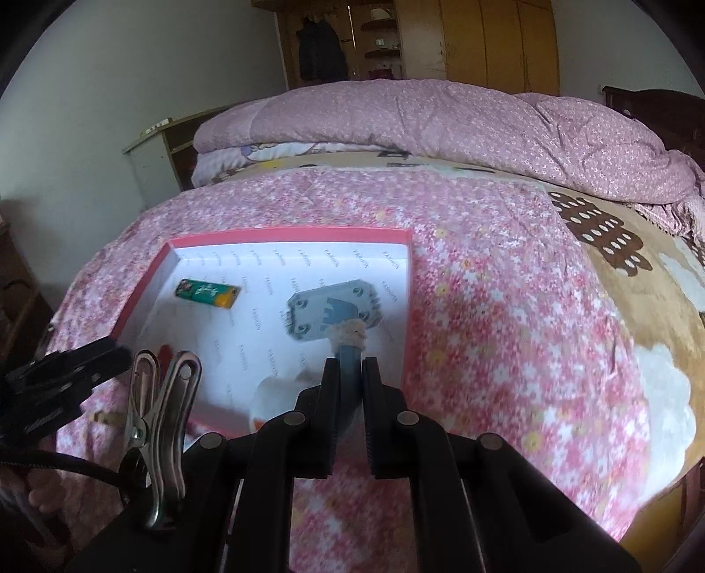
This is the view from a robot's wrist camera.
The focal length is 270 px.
In camera coordinates, the point at (437, 266) has a depth of 22.9 centimeters.
Between the point at (265, 169) and the point at (173, 439), the one lying at greater depth is the point at (265, 169).
The point at (228, 382) and the point at (317, 63) are 345.7 centimeters apart.
The camera is separated from the point at (454, 380) by 16.7 centimeters.
Seen from the camera, the point at (228, 382) lies at a depth of 18.7 centimeters.
